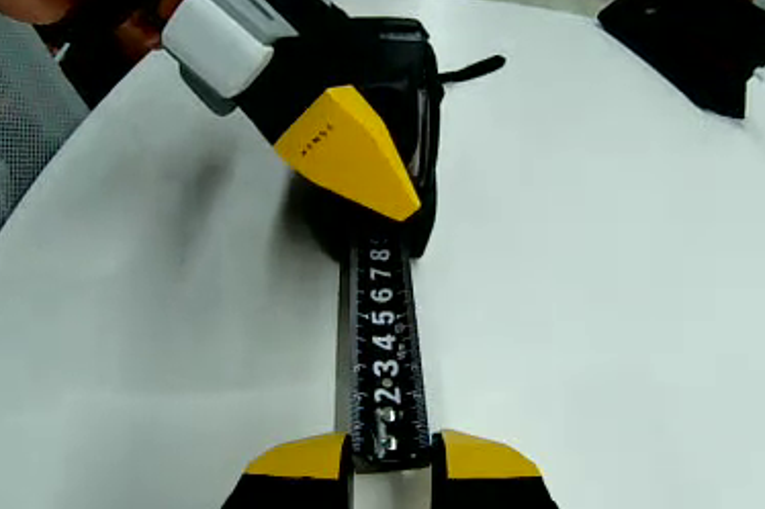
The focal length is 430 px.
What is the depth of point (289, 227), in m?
0.198
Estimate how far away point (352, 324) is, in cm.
13.6
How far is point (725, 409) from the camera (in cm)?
13.3
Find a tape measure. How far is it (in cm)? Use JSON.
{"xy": [385, 420], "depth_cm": 11.3}
